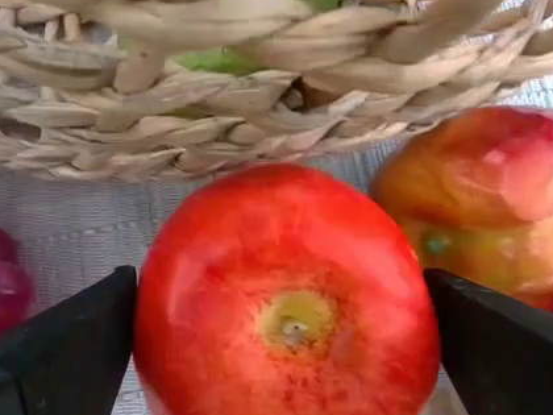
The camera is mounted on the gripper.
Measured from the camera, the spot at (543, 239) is 4.4 in away.
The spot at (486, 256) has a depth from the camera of 4.5 in.
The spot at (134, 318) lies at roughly 3.6 in from the camera.
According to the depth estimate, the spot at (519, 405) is 3.0 in from the camera.
